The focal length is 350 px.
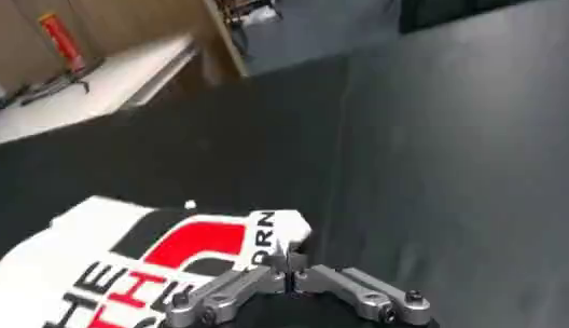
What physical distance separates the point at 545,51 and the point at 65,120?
0.920 meters

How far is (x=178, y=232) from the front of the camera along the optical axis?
0.262 meters

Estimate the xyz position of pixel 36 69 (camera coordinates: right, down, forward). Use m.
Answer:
(-1.264, -0.479, 1.729)

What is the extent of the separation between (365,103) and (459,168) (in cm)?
13.0

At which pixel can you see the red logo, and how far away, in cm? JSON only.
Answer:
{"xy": [195, 241], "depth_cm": 24.8}

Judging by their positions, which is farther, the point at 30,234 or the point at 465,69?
the point at 30,234

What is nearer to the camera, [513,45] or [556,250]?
[556,250]

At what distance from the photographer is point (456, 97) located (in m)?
0.292

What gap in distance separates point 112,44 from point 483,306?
5.432ft

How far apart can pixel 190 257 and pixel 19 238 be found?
309 millimetres

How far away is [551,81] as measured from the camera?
26.3 centimetres

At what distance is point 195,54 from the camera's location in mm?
1150

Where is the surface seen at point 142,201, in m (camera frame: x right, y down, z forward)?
(-0.149, 0.039, 0.362)

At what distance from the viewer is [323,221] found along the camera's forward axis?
24.2cm

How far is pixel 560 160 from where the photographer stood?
0.207m

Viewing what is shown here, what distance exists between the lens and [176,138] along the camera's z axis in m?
0.458

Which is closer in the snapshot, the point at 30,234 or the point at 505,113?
the point at 505,113

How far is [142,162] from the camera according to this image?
17.34 inches
